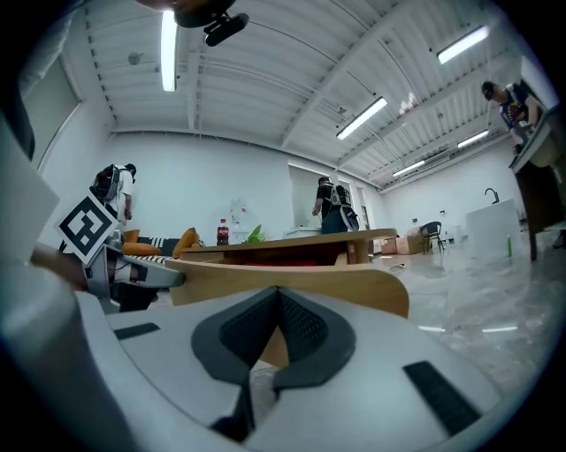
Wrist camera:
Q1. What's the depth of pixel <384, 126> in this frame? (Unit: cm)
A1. 230.1 cm

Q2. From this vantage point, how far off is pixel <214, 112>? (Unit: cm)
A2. 193.8 cm

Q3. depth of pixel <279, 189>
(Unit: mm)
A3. 2781 mm

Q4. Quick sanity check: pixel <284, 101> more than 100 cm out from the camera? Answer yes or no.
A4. Yes

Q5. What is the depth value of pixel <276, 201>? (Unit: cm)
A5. 267.7 cm

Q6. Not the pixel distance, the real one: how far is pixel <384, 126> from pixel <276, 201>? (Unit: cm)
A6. 318.4 cm

